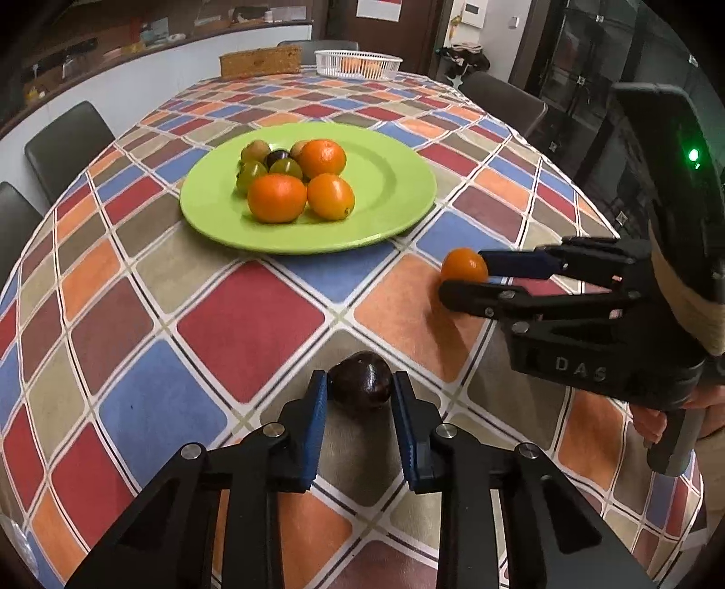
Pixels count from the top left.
Q1. At which pixel can you see a dark plum, and how far away, in centimetres? It may not be in the frame, in which case answer "missing".
A1. x=361, y=380, 11cm

Q2. Where in the image do you see an orange kumquat, and how far from the camera (in centimetres)? It may not be in the frame, in which case answer "missing".
A2. x=463, y=266, 15cm

Q3. From this vantage point, how far off is the green plate @ x=398, y=181? A rough figure will do. It may not be in the frame, in which case answer "missing".
A3. The z-distance from the camera to the green plate @ x=398, y=181 is 22cm.

